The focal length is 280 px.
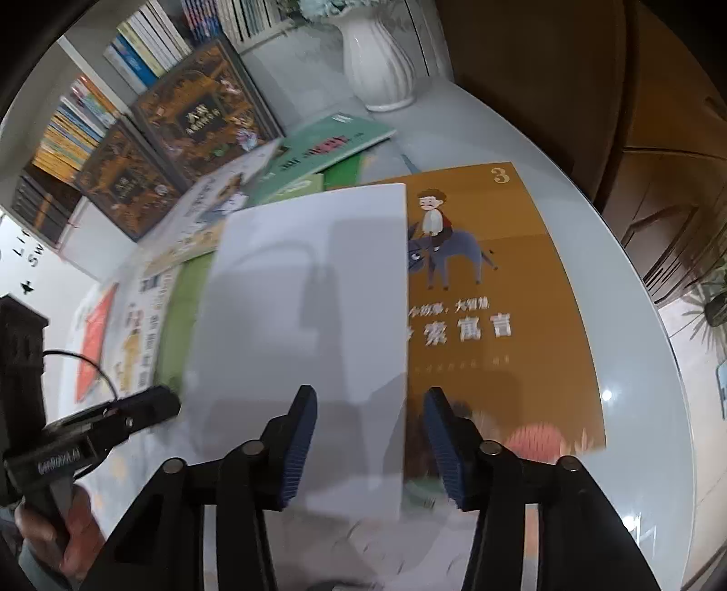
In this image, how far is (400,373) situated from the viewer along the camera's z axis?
143mm

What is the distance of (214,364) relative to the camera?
182 millimetres

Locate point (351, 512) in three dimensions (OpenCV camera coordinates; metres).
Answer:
(-0.009, 0.105, 0.128)

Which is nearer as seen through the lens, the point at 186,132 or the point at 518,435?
the point at 518,435

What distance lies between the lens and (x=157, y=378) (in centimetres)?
20.4

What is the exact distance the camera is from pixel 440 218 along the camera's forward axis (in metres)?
0.18

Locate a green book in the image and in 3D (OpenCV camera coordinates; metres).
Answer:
[182,309], at (-0.170, -0.010, 0.219)

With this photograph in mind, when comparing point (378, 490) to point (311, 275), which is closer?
point (378, 490)

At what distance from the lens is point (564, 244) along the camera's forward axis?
15.1 cm

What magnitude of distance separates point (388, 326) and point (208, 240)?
192mm

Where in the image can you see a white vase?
(377, 59)

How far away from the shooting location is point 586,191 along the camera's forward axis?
166 mm

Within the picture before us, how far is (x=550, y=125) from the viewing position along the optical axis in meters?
0.17

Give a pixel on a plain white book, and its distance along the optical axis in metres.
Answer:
(309, 296), 0.178 metres

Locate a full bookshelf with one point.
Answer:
(150,46)

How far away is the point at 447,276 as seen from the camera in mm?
158

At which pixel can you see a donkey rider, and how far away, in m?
[432,220], 0.179 m

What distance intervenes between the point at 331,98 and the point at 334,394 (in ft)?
1.50

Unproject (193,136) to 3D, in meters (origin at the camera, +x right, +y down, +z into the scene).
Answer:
(-0.273, -0.290, 0.305)

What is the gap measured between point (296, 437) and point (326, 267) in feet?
0.40

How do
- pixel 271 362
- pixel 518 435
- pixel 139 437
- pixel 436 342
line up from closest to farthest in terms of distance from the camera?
pixel 518 435, pixel 436 342, pixel 271 362, pixel 139 437

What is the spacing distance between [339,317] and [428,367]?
6.0 cm
